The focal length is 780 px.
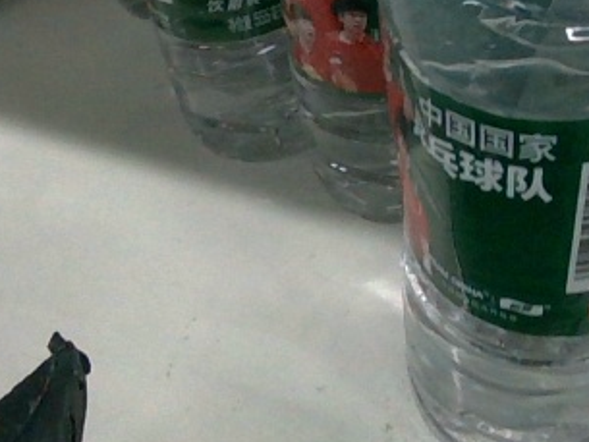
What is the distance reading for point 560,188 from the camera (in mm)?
112

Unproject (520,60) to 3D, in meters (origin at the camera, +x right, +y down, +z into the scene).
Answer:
(0.030, -0.022, 0.102)

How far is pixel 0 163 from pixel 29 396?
259mm

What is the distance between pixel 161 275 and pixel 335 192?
0.067 meters

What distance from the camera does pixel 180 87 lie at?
11.31 inches

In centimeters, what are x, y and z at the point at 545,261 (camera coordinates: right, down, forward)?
(4.1, 0.7, 12.4)

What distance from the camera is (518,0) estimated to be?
99 millimetres

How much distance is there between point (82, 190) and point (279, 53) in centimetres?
10.2

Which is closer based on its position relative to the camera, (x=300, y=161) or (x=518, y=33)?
(x=518, y=33)

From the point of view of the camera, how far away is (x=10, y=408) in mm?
86

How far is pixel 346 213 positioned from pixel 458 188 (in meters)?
0.156

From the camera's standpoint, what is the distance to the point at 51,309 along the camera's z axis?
26.9 centimetres

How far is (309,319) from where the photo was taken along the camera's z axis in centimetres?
24.9

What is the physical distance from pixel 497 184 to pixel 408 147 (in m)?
0.020

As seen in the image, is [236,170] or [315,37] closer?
[315,37]

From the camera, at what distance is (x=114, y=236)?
0.944ft

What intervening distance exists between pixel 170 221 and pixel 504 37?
0.662ft

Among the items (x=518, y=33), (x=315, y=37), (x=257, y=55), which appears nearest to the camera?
(x=518, y=33)

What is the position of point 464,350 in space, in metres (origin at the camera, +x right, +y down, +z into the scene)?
(0.035, 0.026, 0.158)

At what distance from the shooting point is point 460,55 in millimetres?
106

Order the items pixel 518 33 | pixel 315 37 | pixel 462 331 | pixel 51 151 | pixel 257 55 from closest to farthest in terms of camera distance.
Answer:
pixel 518 33 → pixel 462 331 → pixel 315 37 → pixel 257 55 → pixel 51 151

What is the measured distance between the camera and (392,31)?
11.9cm

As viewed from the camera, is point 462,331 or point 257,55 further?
point 257,55
